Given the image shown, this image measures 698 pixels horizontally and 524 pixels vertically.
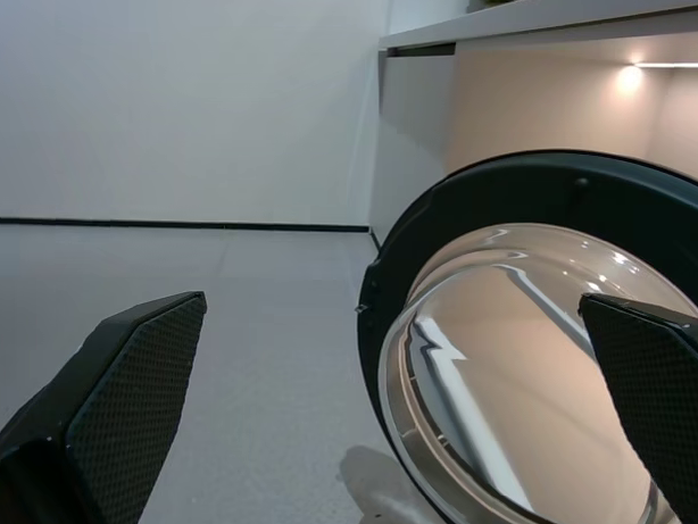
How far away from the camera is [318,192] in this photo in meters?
1.56

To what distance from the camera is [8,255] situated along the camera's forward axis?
51.36 inches

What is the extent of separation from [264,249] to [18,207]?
84.5 cm

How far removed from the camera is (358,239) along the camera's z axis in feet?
5.29

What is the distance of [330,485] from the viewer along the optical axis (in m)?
0.71

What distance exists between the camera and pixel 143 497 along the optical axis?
79mm

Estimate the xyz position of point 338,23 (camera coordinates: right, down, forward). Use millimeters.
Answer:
(-33, -728, 1357)

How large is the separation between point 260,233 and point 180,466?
99.3cm

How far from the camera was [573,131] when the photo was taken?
922 millimetres

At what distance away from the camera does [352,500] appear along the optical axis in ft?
2.27

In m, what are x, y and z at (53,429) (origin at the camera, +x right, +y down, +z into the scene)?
(-0.040, 0.023, 0.060)

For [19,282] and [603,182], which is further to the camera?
[19,282]

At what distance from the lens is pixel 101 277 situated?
122.4cm

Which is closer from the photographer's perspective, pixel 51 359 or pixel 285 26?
pixel 51 359

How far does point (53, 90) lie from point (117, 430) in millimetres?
1635

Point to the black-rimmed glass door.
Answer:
(528, 362)

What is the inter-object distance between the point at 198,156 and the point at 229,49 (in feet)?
1.14

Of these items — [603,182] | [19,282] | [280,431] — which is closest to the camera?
[603,182]
